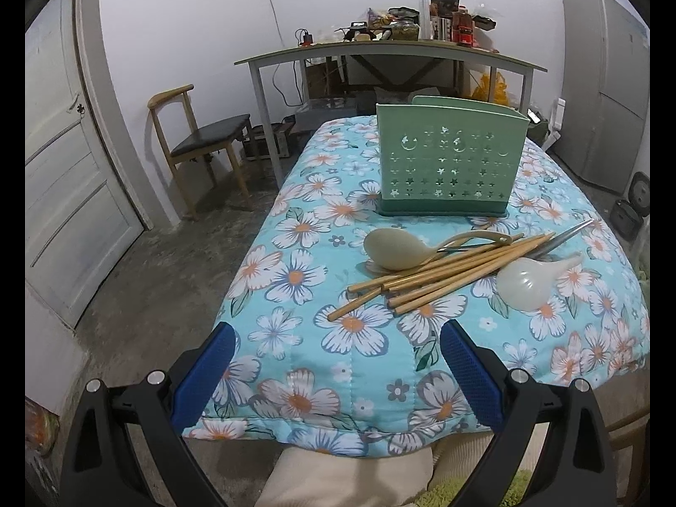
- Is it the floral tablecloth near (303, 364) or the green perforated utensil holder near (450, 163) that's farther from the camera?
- The green perforated utensil holder
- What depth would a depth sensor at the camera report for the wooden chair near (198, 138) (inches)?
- 39.7 inches
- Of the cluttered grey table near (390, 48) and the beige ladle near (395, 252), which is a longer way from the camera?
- The cluttered grey table
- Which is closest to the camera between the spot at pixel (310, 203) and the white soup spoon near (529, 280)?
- The white soup spoon near (529, 280)
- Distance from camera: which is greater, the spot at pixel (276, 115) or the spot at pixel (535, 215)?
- The spot at pixel (276, 115)
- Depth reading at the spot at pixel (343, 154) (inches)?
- 17.6 inches
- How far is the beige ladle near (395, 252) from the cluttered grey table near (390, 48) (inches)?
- 33.1 inches
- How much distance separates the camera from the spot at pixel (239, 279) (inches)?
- 10.5 inches
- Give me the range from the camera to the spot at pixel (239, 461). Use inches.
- 19.2 inches
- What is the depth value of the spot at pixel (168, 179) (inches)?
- 44.0 inches
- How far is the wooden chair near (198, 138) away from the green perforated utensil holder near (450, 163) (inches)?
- 46.0 inches
